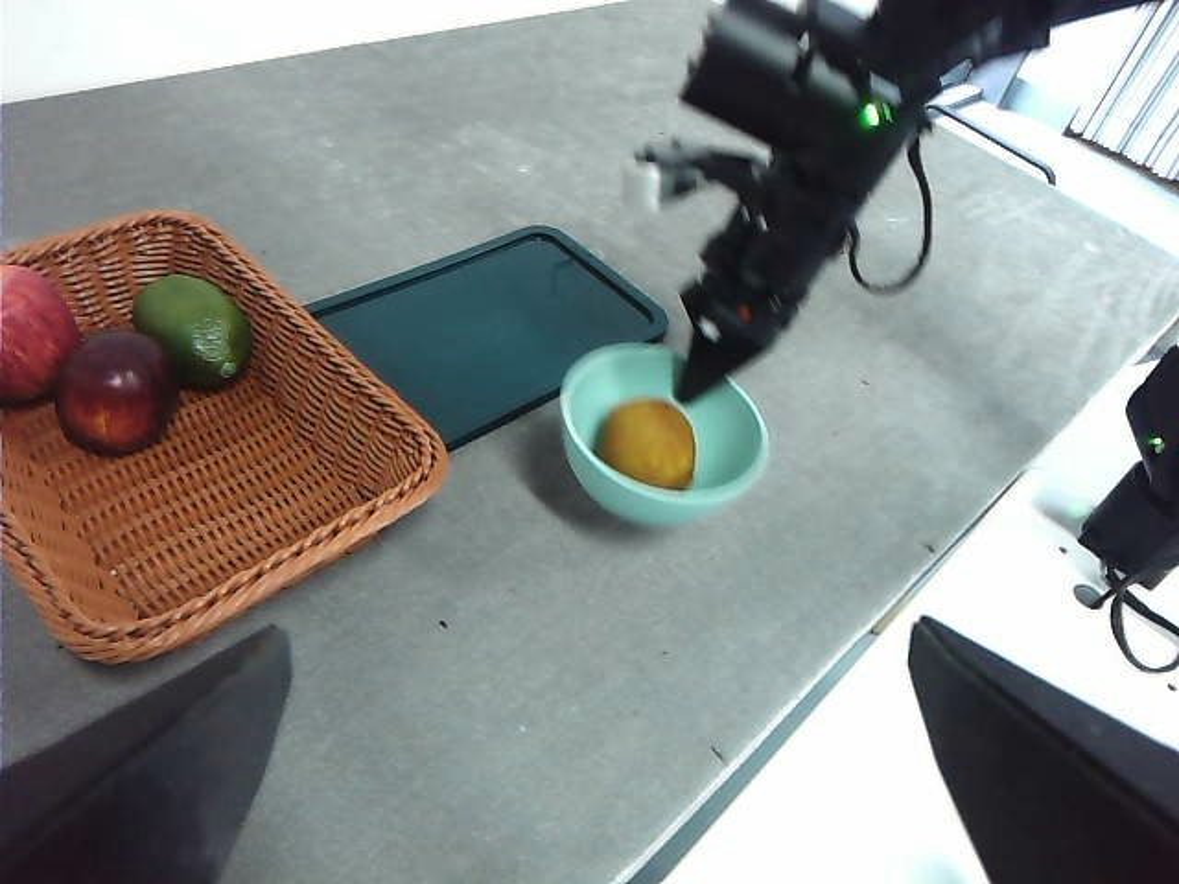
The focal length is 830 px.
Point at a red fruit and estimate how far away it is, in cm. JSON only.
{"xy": [39, 330], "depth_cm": 45.6}
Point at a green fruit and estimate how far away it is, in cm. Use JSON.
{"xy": [194, 321], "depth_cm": 48.4}
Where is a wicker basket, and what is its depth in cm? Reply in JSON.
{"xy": [277, 470], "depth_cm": 48.8}
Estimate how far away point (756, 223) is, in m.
0.449
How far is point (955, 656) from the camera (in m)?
0.107
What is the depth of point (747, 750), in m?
0.434
